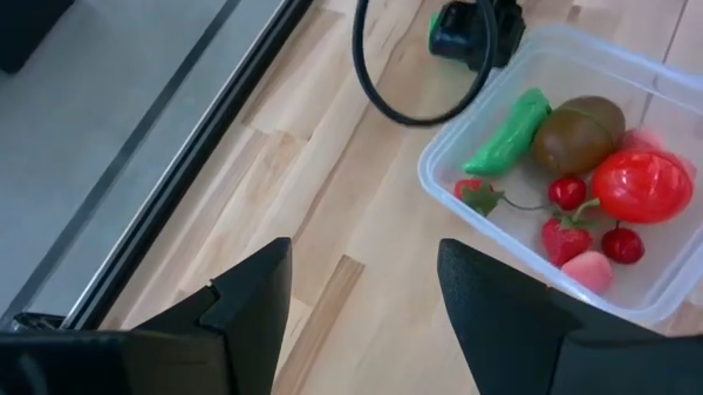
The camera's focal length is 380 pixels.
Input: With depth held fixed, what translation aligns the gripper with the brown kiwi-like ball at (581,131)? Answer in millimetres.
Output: right by 173 and up by 0
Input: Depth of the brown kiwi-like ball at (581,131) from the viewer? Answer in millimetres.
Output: 276
